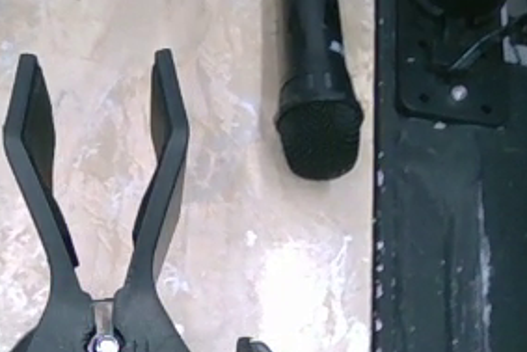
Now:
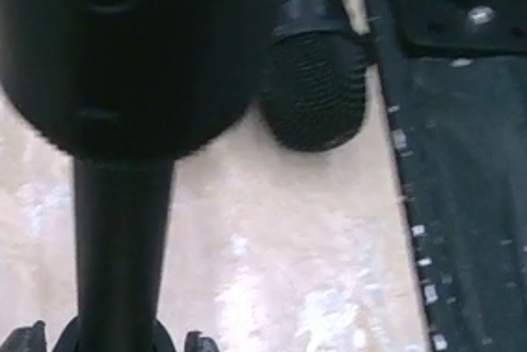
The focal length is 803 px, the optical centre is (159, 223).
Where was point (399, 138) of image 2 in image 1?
[380, 177]
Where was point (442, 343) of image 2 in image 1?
[380, 325]
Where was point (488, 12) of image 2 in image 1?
[465, 91]
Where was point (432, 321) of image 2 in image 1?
[377, 309]
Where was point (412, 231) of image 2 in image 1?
[375, 245]
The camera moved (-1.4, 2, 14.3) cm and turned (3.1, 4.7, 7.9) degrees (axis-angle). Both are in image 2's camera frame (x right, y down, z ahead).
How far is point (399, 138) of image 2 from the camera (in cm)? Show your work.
In image 1: (380, 177)
Lens distortion: small
Without the rotation = (380, 177) rotated by (-3.1, -4.7, -7.9) degrees = (305, 196)
Shift in x = 305 - 399 = -94 px
Pixels from centre = 305 - 159 = 146 px
Depth = (focal length * move right - pixels from centre * move ahead) / shift = (803 * (-1.4) - 146 * 14.3) / (-94) = (-1124.2 - 2087.8) / (-94) = -3212 / (-94) = 34.2 cm
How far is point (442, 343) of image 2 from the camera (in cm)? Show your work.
In image 1: (380, 325)
Lens distortion: small
Without the rotation = (380, 325) rotated by (-3.1, -4.7, -7.9) degrees = (327, 340)
Shift in x = 327 - 442 = -115 px
Pixels from centre = 327 - 159 = 168 px
Depth = (focal length * move right - pixels from centre * move ahead) / shift = (803 * (-1.4) - 168 * 14.3) / (-115) = (-1124.2 - 2402.4) / (-115) = -3526.6 / (-115) = 30.7 cm
